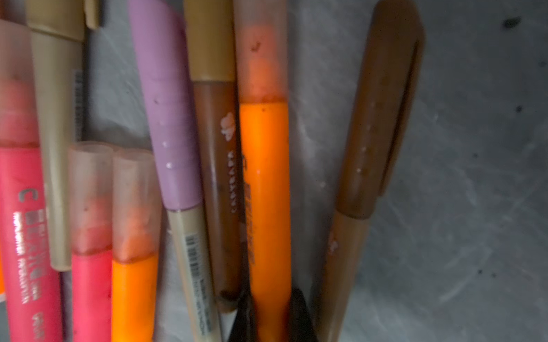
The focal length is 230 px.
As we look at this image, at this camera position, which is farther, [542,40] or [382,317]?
[382,317]

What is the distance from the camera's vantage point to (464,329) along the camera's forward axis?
3.83 inches

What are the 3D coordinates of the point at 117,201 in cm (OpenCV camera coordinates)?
(-5.4, 1.0, 7.9)

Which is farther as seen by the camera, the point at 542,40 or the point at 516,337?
the point at 516,337

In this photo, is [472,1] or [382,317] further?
[382,317]

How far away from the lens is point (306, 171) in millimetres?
83

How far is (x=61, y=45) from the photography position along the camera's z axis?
69 mm

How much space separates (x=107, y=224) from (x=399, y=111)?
0.341ft

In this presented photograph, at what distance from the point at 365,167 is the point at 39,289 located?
0.129m

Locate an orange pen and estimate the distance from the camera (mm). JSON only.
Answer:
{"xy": [264, 185], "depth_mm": 70}

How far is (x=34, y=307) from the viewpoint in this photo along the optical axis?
0.301 feet

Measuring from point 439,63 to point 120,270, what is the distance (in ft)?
0.409

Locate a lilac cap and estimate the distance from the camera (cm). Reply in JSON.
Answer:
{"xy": [166, 106], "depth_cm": 6.9}

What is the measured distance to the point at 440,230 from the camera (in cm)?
8.7

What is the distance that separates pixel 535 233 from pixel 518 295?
25mm

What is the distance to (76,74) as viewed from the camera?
2.89 inches

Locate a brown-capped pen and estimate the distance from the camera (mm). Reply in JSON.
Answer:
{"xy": [375, 131], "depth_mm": 69}

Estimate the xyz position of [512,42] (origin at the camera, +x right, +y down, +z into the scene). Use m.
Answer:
(0.071, -0.036, 0.071)

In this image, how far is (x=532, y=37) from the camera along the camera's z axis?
71mm

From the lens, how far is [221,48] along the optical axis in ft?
0.208
